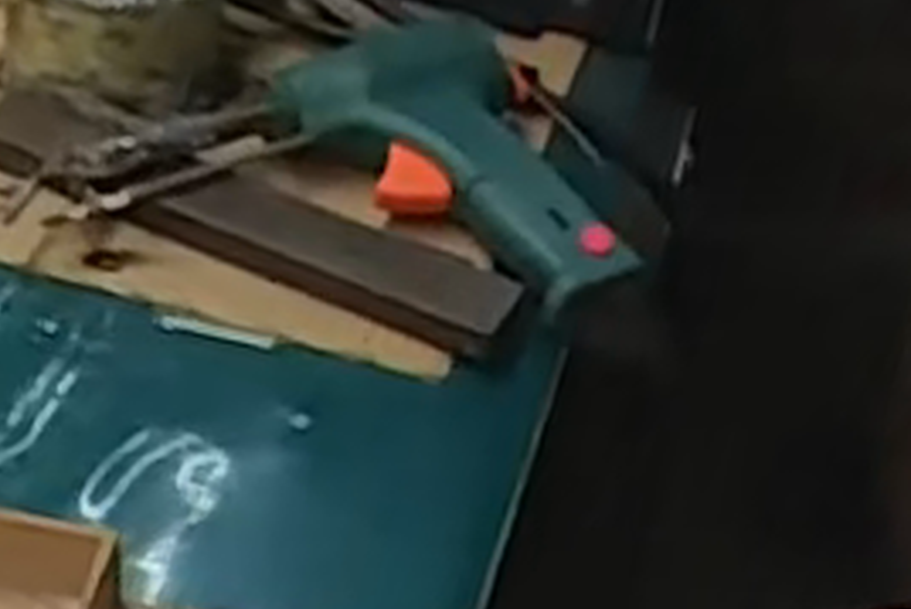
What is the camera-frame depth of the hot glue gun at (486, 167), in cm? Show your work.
Opposite edges: (339, 46), (639, 268)
Actual size across the line of sight ≈ 13.6 cm
Size in pixels = √((639 − 339)² + (268 − 46)²) = 373 px
Focal length ≈ 1880 px
Depth = focal length × actual size ÷ size in pixels = 1880 × 13.6 ÷ 373 = 68.5 cm
